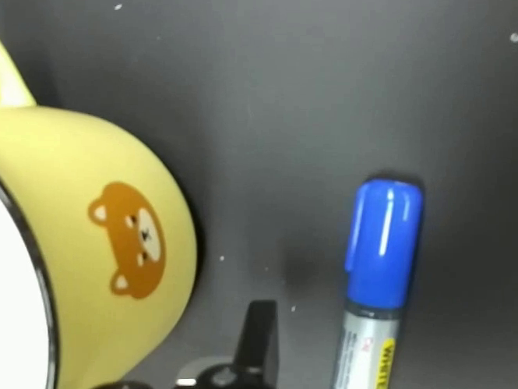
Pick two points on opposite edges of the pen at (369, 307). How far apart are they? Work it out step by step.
Real span ≈ 1.7 cm
Edges: (346, 303), (400, 313)
Span in the image = √((400 - 346)² + (313 - 303)²) = 55 px
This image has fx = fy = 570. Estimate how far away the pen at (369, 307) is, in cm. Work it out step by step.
Distance = focal length · real span / span in the image = 570 · 1.7 / 55 = 17.6 cm
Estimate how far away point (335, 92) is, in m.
0.175
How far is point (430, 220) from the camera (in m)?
0.178
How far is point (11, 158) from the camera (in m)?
0.115
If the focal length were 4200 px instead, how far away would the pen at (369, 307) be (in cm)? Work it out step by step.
Distance = focal length · real span / span in the image = 4200 · 1.7 / 55 = 129.8 cm
